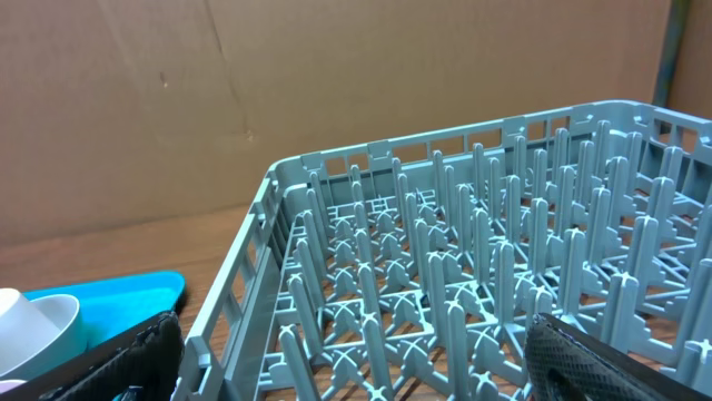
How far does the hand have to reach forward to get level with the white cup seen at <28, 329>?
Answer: 18 centimeters
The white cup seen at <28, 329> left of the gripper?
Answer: yes
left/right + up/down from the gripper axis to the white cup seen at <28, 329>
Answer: left: 30 centimeters, down: 18 centimeters
